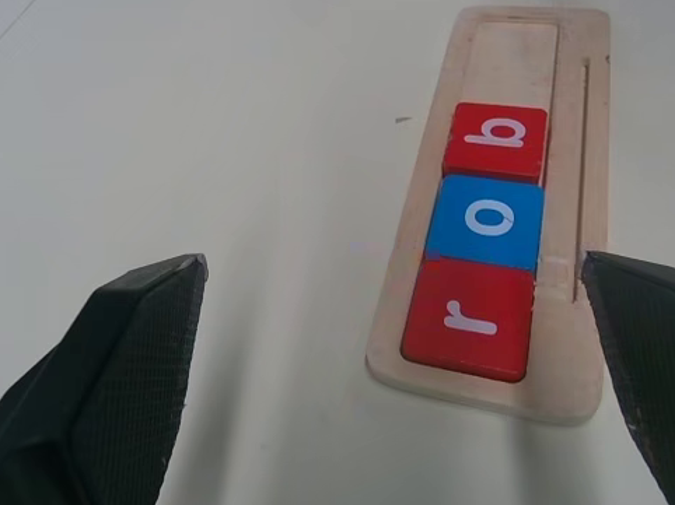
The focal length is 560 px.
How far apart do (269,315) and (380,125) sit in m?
0.081

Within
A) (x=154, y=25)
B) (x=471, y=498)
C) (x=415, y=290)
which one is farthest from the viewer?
(x=154, y=25)

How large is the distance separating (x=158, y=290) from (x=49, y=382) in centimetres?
2.2

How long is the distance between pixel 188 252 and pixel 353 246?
0.175 feet

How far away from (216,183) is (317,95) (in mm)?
54

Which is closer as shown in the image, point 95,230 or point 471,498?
point 471,498

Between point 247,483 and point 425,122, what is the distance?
129 millimetres

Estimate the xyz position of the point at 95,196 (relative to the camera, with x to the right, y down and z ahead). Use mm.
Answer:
(-87, -20, 199)

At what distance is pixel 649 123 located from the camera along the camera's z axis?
0.178 meters

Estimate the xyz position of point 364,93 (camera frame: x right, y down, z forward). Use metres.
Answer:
(0.010, -0.061, 0.208)

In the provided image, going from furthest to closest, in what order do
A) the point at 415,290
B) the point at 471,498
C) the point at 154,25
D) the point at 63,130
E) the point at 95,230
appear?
1. the point at 154,25
2. the point at 63,130
3. the point at 95,230
4. the point at 415,290
5. the point at 471,498

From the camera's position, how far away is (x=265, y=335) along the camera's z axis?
0.157m

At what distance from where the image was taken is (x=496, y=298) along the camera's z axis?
5.49 inches

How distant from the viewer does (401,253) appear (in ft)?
0.514

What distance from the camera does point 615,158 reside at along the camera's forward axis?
0.172 m

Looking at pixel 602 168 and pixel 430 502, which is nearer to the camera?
pixel 430 502

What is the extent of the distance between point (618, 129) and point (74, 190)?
19.2 cm

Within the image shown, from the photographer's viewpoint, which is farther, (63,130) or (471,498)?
(63,130)

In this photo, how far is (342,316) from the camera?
0.511 ft

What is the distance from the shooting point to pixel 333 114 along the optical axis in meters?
0.204

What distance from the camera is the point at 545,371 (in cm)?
13.1

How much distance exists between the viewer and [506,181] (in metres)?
0.160

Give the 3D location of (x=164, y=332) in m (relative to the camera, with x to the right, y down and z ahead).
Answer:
(-0.026, 0.012, 0.086)
